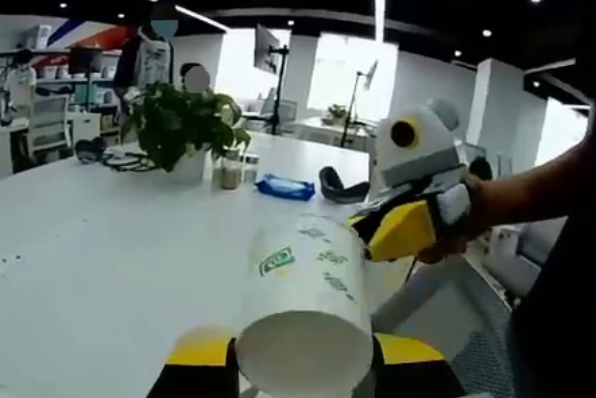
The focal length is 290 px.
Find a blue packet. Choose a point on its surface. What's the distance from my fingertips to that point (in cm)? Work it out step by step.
Where the fingertips would meet: pixel (295, 314), depth ≈ 12.4 cm
Blue packet: pixel (286, 188), depth ≈ 84.1 cm
Ahead = object depth − fingertip depth = 84.1 − 12.4 = 71.7 cm
Right of the fingertips ≈ -4.1 cm
Down from the fingertips ≈ -9.7 cm
Total distance = √(ahead² + right² + down²) = √(71.7² + (-4.1)² + (-9.7)²) = 72.5 cm
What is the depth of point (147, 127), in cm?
69.8
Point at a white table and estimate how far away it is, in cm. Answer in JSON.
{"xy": [66, 271], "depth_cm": 34.6}
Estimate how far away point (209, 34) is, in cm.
532.5
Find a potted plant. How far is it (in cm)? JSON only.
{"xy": [180, 124], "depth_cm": 67.9}
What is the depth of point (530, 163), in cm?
372.0
